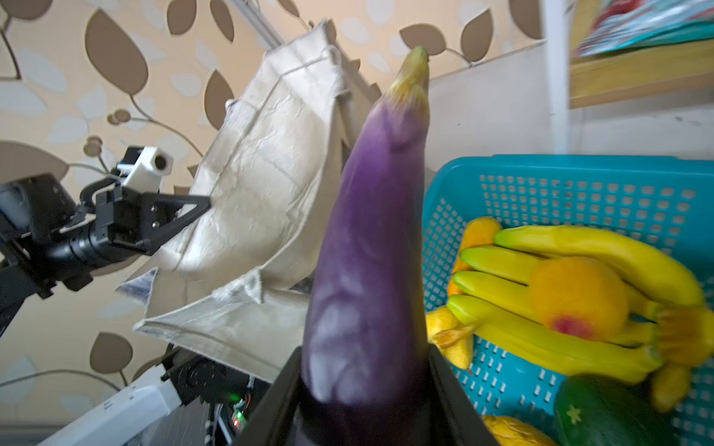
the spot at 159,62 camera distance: 23.3 inches.
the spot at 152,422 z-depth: 13.8 inches.
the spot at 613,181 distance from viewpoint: 8.6 inches.
